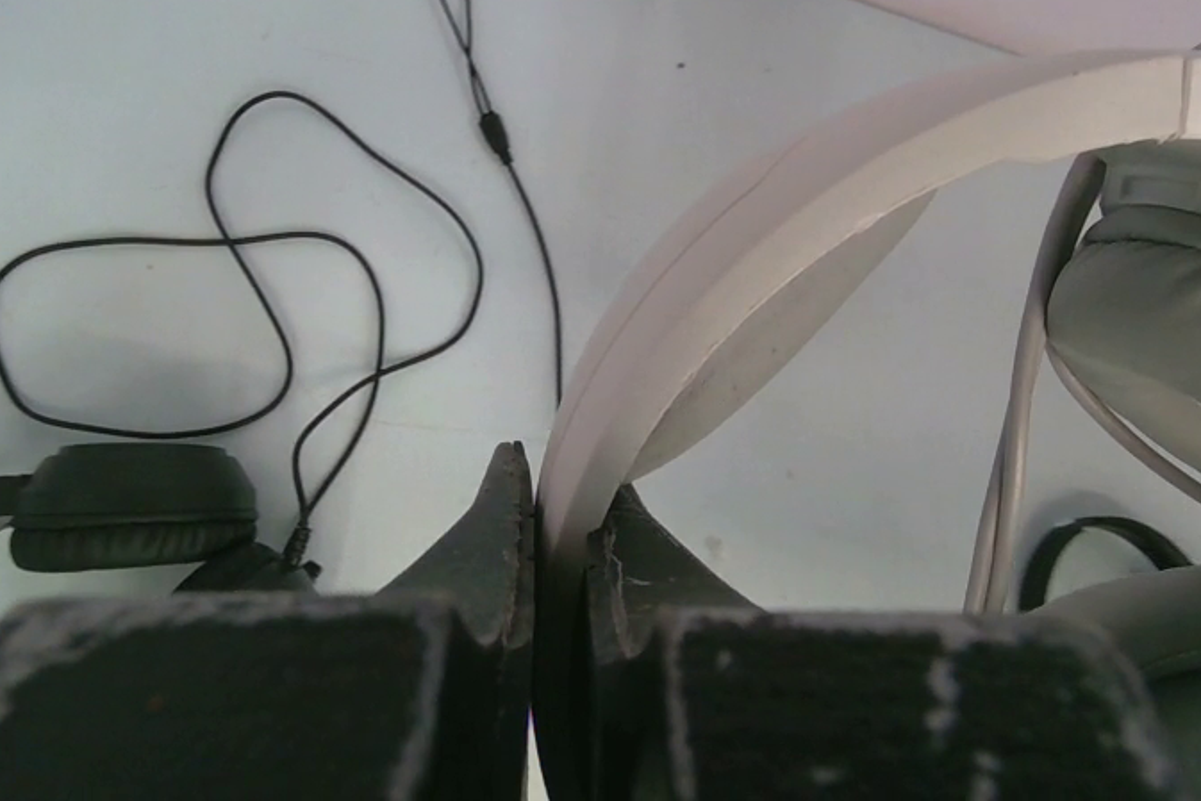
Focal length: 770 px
Hey, how wide's the ear cup @ (129, 505) (metres)? Format: JSON Answer: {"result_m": 0.052}
Depth reading at the ear cup @ (129, 505) (metres)? Format: JSON Answer: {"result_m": 0.317}
